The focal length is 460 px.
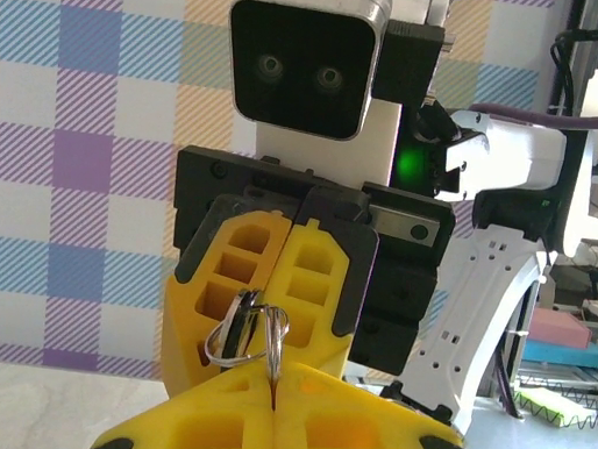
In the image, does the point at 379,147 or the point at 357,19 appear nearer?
the point at 357,19

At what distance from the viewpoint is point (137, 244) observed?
27.25 inches

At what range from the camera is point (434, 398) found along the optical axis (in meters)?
0.401

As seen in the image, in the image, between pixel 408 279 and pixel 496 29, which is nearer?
pixel 408 279

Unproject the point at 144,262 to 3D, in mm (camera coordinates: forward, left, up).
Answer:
(698, 240, -59)

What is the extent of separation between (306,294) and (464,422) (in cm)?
34.8

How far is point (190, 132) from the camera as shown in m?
0.668

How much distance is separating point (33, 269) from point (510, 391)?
2.464 ft

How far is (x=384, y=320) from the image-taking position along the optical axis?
17.0 cm

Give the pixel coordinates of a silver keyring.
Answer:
(248, 332)

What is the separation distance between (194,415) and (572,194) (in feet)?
1.475

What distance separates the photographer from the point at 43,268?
687 millimetres

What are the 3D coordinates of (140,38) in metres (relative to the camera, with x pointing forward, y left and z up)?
(0.635, 0.228, 0.266)

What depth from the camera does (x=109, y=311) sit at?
0.708 meters

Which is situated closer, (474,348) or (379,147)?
(379,147)

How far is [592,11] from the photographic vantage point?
0.659 meters

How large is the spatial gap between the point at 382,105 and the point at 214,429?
11.8 centimetres

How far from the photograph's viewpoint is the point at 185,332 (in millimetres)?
110
